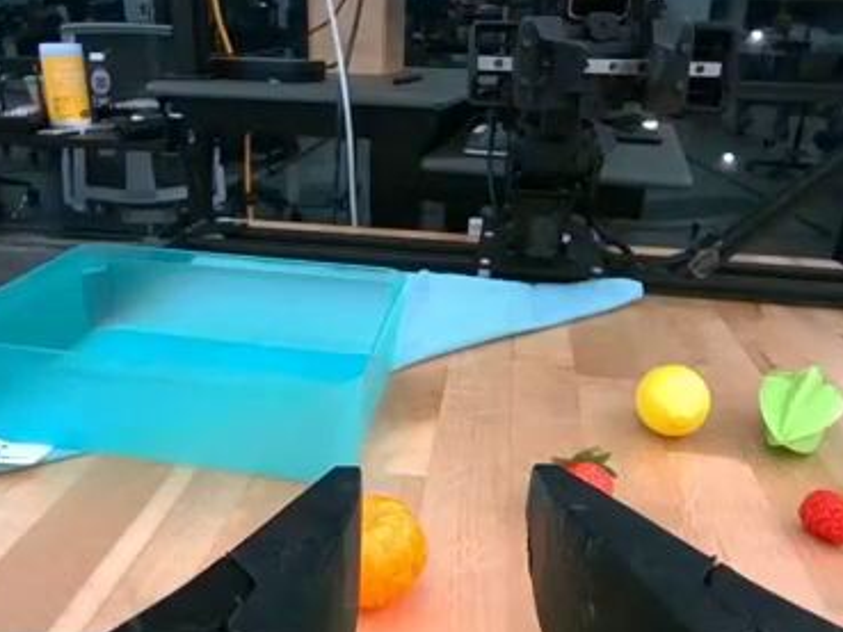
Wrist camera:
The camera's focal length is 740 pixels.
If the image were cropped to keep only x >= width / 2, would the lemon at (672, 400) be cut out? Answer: no
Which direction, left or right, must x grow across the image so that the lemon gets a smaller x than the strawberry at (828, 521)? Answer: right
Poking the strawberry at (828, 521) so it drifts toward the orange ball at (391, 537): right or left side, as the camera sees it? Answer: right
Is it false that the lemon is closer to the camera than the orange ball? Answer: yes
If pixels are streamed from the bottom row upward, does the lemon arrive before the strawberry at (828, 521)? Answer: no
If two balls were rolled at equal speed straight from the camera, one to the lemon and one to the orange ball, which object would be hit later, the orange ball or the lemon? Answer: the lemon
